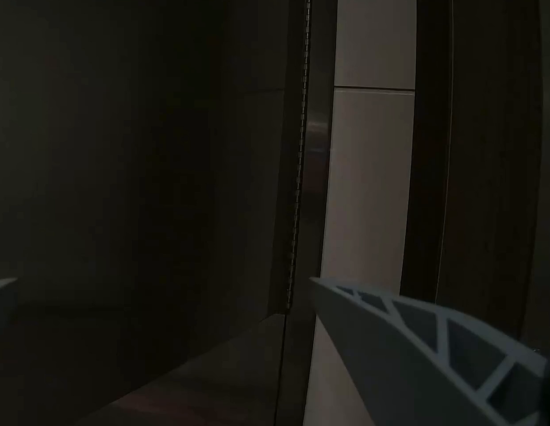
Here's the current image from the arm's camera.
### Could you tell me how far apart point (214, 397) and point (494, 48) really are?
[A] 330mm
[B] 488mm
[B]

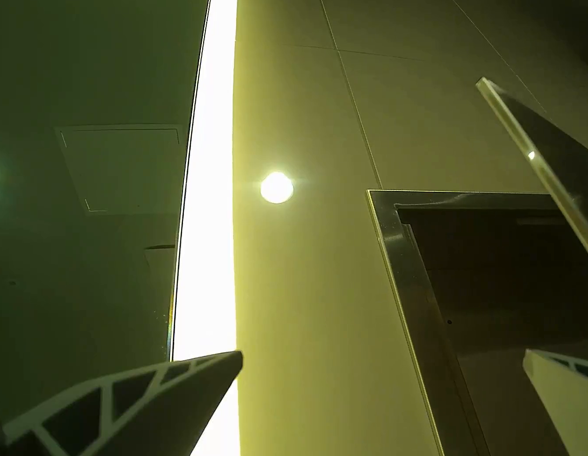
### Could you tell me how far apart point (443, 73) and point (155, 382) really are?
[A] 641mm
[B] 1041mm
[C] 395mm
[A]

